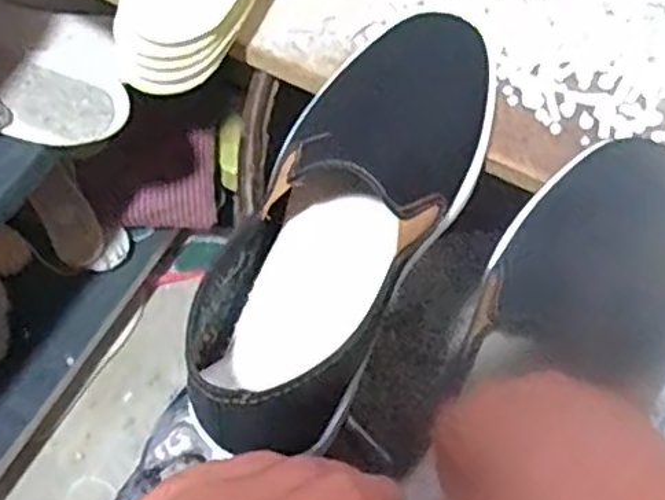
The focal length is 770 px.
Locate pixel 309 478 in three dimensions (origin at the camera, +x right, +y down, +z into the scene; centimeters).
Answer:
(-0.7, 7.5, 25.2)

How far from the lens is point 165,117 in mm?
906

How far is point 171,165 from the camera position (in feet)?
3.125

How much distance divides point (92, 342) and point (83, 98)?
0.382m

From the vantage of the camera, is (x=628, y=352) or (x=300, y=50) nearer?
(x=628, y=352)

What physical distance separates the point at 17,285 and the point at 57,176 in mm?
150

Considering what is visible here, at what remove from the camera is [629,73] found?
0.433 metres

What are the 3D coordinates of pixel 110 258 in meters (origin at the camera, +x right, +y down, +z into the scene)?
(-0.277, 0.011, 0.961)

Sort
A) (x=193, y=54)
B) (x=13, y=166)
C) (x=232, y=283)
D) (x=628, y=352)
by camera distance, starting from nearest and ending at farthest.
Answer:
(x=628, y=352) < (x=232, y=283) < (x=193, y=54) < (x=13, y=166)

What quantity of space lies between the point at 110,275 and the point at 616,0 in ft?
2.310

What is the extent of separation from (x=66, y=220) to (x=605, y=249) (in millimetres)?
719

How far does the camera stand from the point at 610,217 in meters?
0.365

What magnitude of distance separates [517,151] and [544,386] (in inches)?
8.24

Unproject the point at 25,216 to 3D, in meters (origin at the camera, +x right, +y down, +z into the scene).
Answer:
(-0.354, -0.039, 0.889)

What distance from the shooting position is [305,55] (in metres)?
0.456

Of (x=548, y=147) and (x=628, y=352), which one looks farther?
(x=548, y=147)

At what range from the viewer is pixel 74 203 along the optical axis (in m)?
0.920

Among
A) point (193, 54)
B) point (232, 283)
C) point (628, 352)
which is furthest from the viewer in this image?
point (193, 54)

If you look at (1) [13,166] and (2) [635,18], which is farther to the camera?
(1) [13,166]

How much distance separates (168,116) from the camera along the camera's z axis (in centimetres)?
90.7

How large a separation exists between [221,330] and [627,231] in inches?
7.91

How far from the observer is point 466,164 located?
40.2cm

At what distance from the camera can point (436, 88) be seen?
40.9cm
